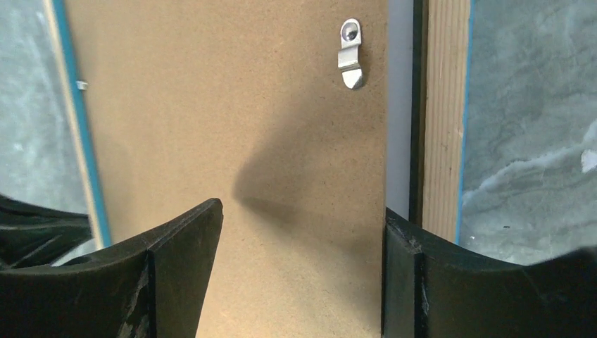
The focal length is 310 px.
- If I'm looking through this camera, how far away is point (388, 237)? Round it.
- Roughly 11 centimeters from the viewpoint.
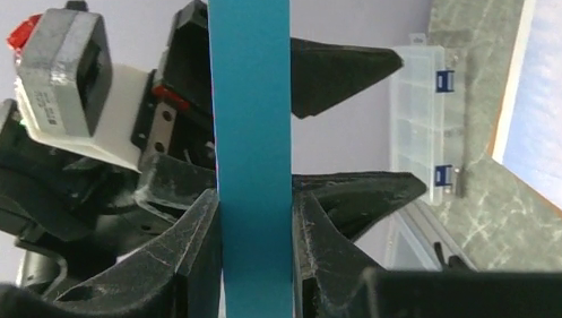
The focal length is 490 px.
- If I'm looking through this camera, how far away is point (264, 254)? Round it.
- Roughly 14 centimeters from the viewpoint.
